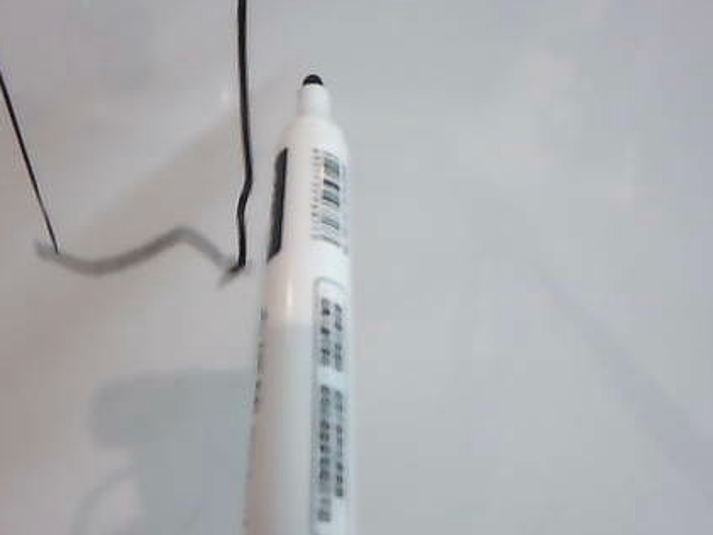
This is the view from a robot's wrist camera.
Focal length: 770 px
1. How much distance lies between the surface at 85,500 and the surface at 307,429, point to point in centimeters? Roughly is fine.
28cm
2. In this picture, how far from the camera is the surface at 522,300 in centimeters? Roughly is fine.
24cm
3. At what distance from the camera does the surface at 415,432 appear in centimeters? Roughly is fine.
29cm
4. In this picture, how far from the camera is the surface at 307,429 in centimeters? Roughly is fine.
11cm
5. How far away does the surface at 173,493 sit from the point where this was shot in centimeters? Roughly is fine.
34cm
6. Which is at a greater distance from the camera, the surface at 85,500 or the surface at 480,258?
The surface at 85,500
7. Taking 50cm as the threshold, is the surface at 468,424 beyond it from the camera? (Y/N)
N
8. Calculate the distance from the surface at 522,300 to the surface at 415,432. Measure in centimeters. Roughly is fine.
7cm
